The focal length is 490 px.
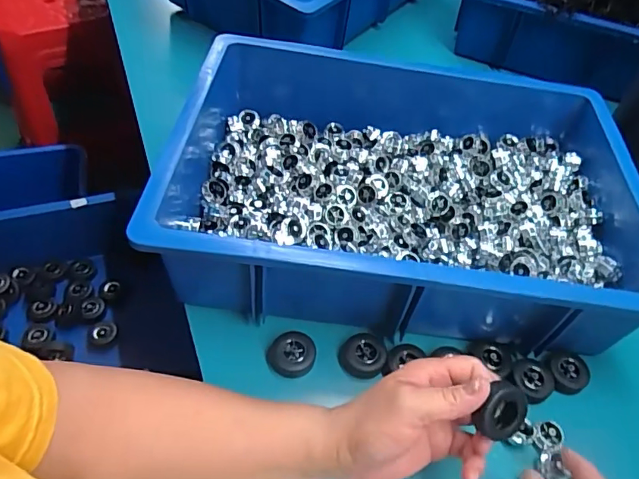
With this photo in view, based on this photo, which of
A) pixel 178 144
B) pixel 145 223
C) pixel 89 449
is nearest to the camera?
pixel 89 449

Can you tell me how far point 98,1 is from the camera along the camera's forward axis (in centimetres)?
152.8

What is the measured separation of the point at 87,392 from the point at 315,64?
1.424 feet

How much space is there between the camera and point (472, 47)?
0.82 meters

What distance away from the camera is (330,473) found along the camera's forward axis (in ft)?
1.09

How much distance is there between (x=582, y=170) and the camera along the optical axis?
0.55 meters

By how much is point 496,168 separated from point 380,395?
32.6cm

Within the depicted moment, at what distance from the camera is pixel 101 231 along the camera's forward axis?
0.78 meters

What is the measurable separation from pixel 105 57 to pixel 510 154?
1.29 metres

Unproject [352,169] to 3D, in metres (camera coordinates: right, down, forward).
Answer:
(0.037, -0.079, 0.557)

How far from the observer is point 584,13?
28.03 inches

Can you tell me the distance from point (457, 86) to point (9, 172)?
49.90 inches

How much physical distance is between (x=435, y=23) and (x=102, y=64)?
103.5 cm

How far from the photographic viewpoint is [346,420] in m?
0.33

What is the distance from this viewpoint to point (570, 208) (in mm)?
520

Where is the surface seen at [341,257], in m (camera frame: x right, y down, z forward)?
(0.017, 0.014, 0.377)

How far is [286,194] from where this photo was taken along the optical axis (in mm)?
521

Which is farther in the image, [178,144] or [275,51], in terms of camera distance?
[275,51]

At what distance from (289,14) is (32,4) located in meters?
1.21

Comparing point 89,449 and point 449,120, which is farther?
point 449,120

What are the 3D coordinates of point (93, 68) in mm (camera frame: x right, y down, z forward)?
(-657, -498, 1468)

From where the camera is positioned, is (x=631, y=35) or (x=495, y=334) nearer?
(x=495, y=334)

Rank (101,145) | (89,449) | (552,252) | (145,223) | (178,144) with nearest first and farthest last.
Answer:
(89,449) < (145,223) < (178,144) < (552,252) < (101,145)
